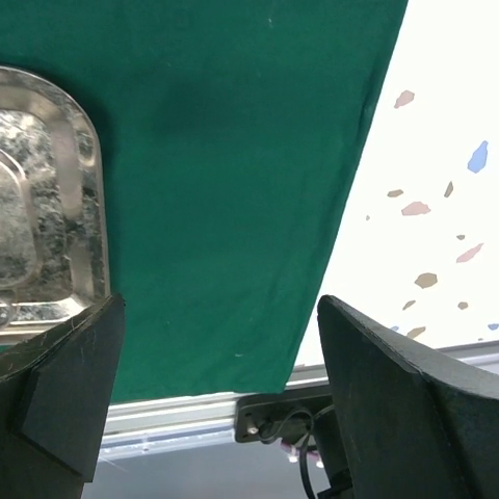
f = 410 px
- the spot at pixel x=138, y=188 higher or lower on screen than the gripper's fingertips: higher
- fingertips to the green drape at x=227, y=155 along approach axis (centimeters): 8.7
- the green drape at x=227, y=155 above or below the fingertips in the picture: above
